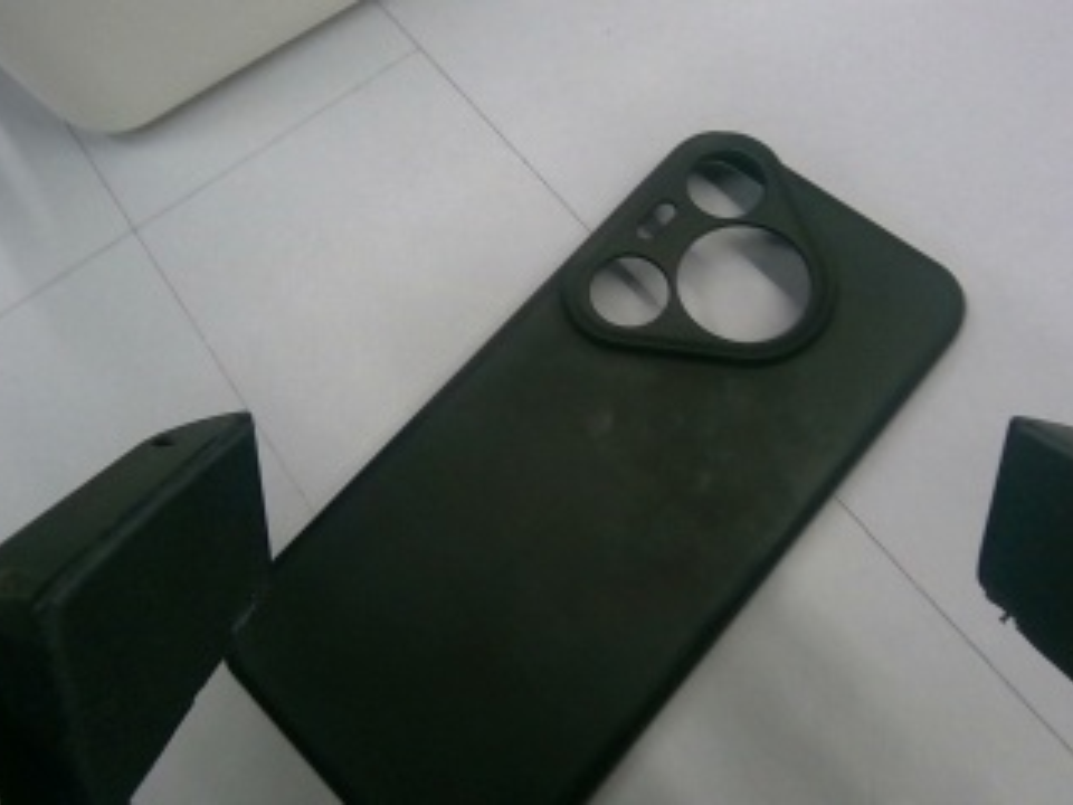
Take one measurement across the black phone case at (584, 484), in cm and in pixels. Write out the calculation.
Actual size ~ 7.4 cm
Opposite edges: (456, 380), (736, 609)
Apparent size = sqrt((736 - 456)**2 + (609 - 380)**2) = 362 px
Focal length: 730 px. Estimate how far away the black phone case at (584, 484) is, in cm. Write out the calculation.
Depth = focal length * actual size / apparent size = 730 * 7.4 / 362 = 14.9 cm
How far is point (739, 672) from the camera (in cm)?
14.5
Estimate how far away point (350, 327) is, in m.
0.18
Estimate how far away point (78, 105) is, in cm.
18.7
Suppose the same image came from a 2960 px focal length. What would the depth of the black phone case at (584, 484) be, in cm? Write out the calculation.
Depth = focal length * actual size / apparent size = 2960 * 7.4 / 362 = 60.5 cm
